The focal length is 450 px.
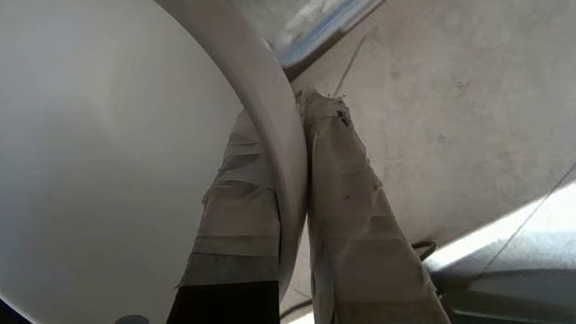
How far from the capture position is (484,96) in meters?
0.638

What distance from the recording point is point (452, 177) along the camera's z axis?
69.8cm

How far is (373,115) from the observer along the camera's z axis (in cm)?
69.6

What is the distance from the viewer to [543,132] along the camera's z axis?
63.6cm

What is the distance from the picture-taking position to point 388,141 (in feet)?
2.312

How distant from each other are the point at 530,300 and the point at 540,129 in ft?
0.763

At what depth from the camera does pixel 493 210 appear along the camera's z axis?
2.304 feet

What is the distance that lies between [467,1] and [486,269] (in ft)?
1.366

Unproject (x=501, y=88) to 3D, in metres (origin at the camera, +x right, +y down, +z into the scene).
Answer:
(0.292, -0.101, 0.627)

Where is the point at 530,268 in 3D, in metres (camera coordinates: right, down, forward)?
(0.368, 0.161, 0.718)

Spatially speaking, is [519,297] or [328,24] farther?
[519,297]

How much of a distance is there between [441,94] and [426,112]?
0.108 feet

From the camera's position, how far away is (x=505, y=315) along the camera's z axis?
0.524m

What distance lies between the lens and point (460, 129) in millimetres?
664

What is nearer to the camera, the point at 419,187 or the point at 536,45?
the point at 536,45

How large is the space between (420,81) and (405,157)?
11.9 centimetres

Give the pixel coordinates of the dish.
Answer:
(50, 137)

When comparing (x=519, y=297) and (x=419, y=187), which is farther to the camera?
(x=419, y=187)
